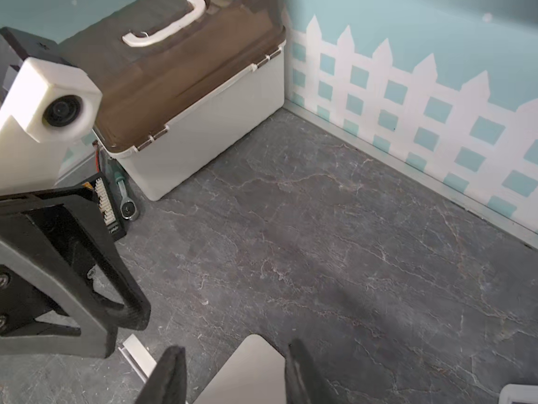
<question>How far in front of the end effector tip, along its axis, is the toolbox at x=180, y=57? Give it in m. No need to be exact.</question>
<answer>The axial distance from the jaws to the toolbox at x=180, y=57 is 0.39 meters.</answer>
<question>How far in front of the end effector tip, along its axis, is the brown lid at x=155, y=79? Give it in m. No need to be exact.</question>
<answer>The axial distance from the jaws to the brown lid at x=155, y=79 is 0.37 meters.</answer>
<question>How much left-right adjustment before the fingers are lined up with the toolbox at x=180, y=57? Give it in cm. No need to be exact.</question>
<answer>The TCP must translate sideways to align with the toolbox at x=180, y=57, by 7 centimeters left.</answer>
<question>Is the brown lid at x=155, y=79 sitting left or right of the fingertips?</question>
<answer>With the gripper as reference, the brown lid at x=155, y=79 sits to the left.</answer>
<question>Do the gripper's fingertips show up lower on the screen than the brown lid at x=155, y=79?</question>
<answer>Yes.</answer>
